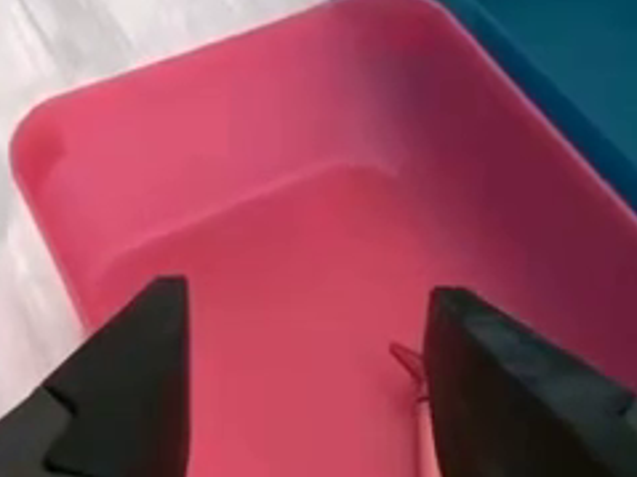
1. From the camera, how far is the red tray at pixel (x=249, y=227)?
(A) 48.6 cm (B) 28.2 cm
B
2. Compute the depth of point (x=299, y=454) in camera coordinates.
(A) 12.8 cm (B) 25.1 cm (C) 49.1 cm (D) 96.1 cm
B
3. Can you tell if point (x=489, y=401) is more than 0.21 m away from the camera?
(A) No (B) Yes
A
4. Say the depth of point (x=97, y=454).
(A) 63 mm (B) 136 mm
A
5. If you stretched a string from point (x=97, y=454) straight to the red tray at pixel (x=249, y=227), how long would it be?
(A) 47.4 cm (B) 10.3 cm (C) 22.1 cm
C
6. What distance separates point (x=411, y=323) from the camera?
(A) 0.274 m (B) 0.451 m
A
